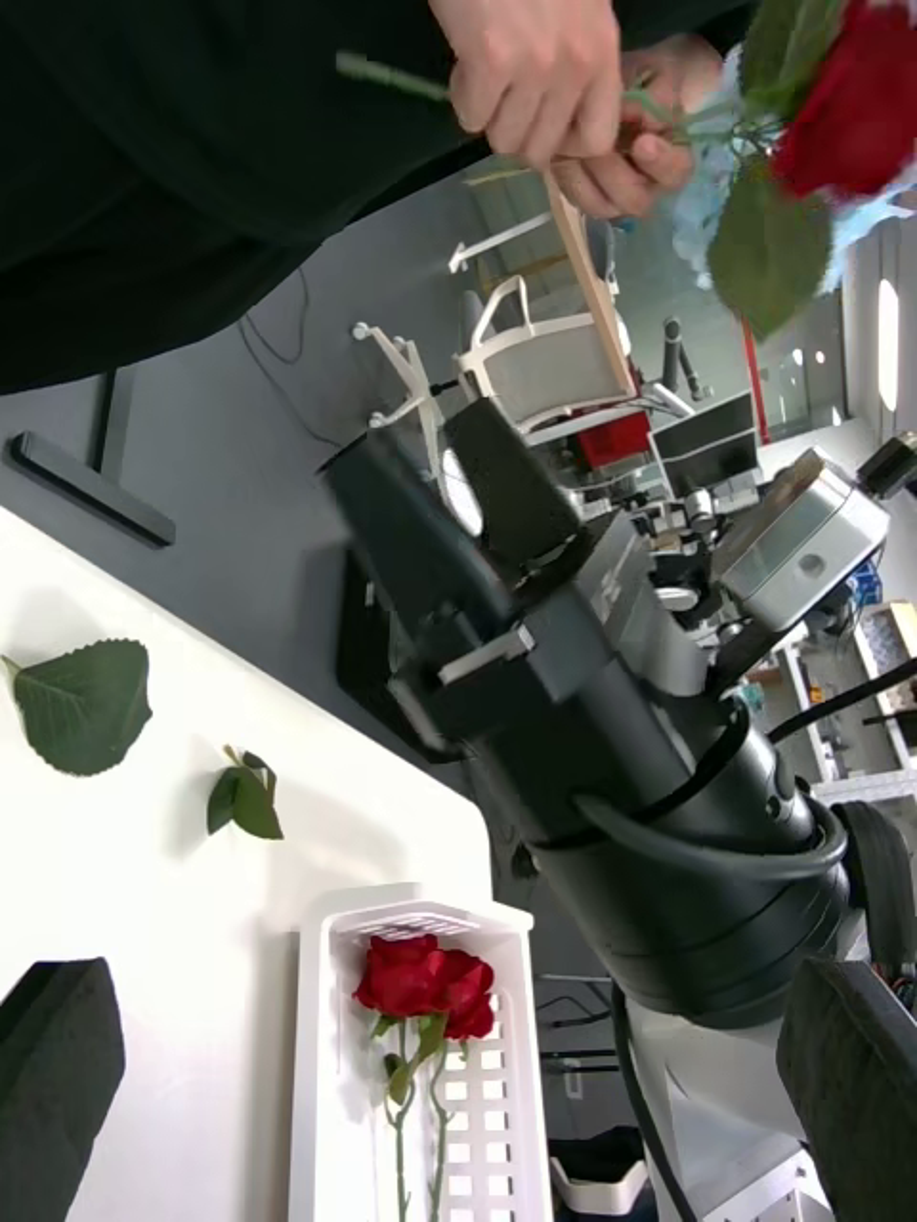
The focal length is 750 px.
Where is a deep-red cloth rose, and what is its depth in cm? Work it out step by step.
Pixel: (411, 978)
Endpoints: (363, 976), (442, 976)
Size in pixels = 442 - 363 = 79 px
True size: about 6.8 cm
Distance from the camera = focal length * true size / size in pixels = 750 * 6.8 / 79 = 64.6 cm
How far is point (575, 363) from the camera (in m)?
2.980
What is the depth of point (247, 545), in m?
2.062
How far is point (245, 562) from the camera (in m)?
2.032
